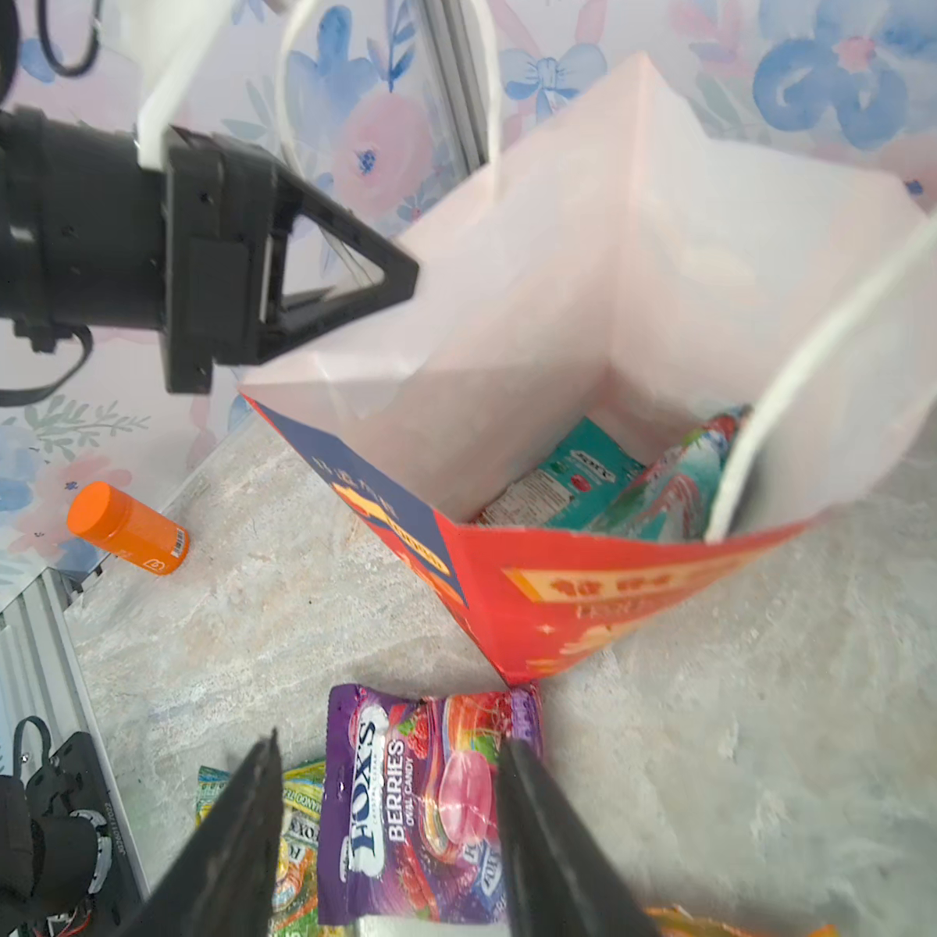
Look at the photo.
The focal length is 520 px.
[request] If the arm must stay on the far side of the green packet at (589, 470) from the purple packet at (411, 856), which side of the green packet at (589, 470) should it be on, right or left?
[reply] right
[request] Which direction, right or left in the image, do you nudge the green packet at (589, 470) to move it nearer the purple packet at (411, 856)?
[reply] left
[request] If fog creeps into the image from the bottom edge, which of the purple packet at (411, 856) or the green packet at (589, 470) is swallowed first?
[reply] the purple packet
